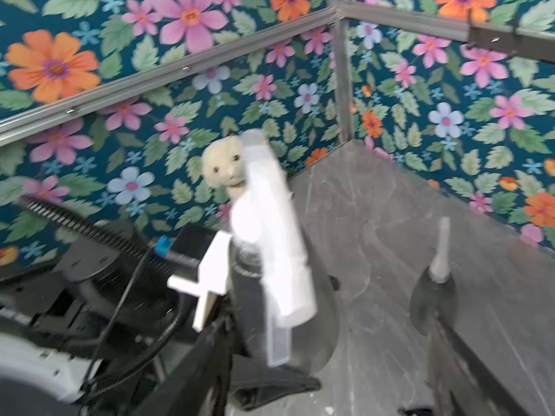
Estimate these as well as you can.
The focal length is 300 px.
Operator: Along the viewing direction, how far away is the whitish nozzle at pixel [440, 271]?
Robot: 45.7 cm
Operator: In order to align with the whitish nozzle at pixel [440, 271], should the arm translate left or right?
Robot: right
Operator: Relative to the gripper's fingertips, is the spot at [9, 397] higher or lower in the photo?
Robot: lower
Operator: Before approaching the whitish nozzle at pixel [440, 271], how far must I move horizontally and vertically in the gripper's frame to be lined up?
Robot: 18.2 cm right, 25.0 cm down
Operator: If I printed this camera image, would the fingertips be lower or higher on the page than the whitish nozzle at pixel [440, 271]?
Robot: lower
